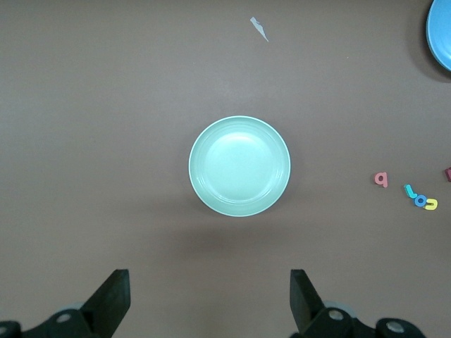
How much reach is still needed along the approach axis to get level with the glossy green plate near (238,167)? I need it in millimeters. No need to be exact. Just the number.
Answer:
389
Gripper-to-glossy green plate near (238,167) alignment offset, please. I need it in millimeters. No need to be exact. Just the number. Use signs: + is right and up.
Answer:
(31, 38)
